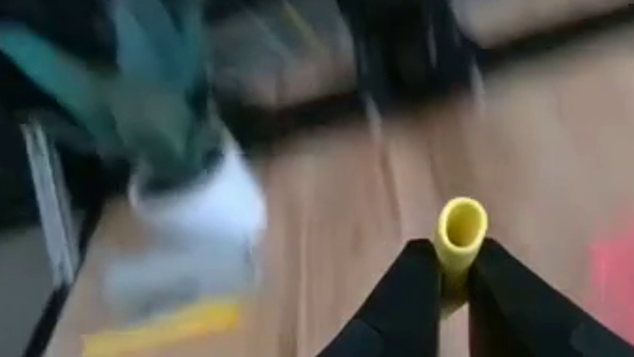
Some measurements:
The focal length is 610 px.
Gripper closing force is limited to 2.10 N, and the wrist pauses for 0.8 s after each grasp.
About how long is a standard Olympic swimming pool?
50 metres
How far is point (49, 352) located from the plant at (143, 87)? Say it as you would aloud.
Ten inches.
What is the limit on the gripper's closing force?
2.10 N
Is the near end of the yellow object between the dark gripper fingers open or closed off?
The near end looks open, with a round hollow in it.
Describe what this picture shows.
A blurry view of a wooden surface shows dark gripper fingers holding a hollow-ended yellow cylinder, with a green plant in a white pot at the left and a pink shape at the right edge.
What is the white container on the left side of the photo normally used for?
It is a pot, normally used for holding a growing plant.
